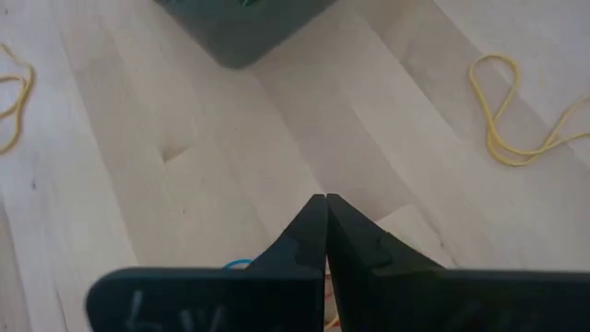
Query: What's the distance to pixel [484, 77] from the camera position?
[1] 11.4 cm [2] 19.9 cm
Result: 2
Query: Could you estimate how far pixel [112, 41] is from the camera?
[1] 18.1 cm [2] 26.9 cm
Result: 2
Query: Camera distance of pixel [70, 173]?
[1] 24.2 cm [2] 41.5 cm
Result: 1
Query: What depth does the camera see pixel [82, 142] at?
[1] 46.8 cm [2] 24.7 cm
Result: 2
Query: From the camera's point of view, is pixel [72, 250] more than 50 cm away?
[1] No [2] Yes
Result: 1
